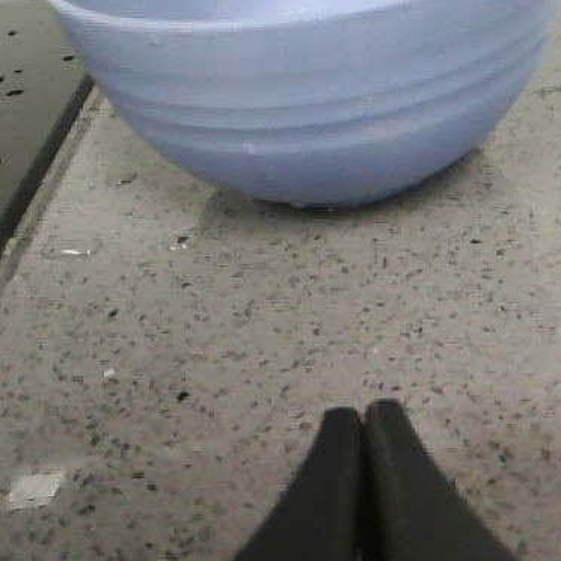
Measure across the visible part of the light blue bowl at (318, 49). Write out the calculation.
True span ~ 11.8 cm
Edges: (82, 60), (537, 60)
Apparent span = 537 - 82 = 455 px
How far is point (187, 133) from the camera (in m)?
0.186
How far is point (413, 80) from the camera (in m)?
0.168
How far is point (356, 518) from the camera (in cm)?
8.4
